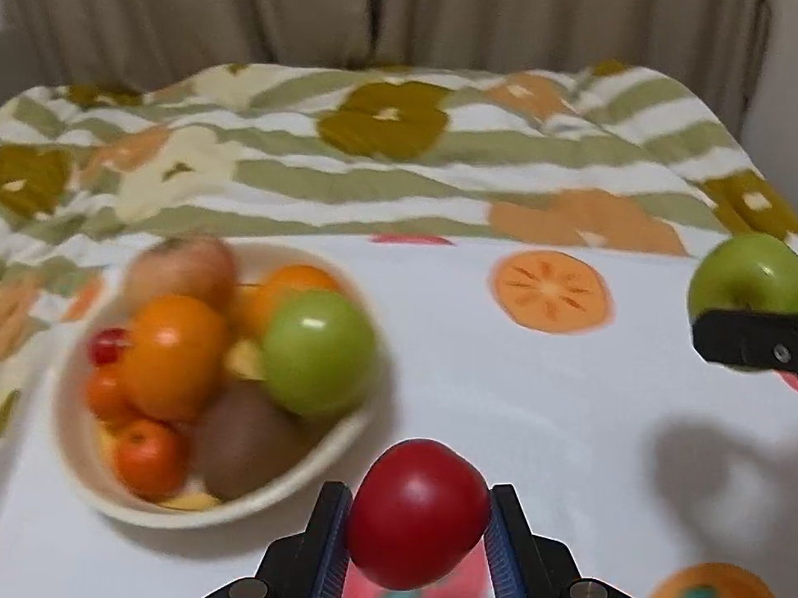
Pulling a blind down over this picture from the top, which disappears first: the red tomato at (420, 509) or the green apple at (320, 343)?
Answer:
The green apple.
For a time-of-flight sensor at the lens, would the red tomato at (420, 509) or the green apple at (320, 343) return its echo earlier? Answer the green apple at (320, 343) or the red tomato at (420, 509).
Answer:
The red tomato.
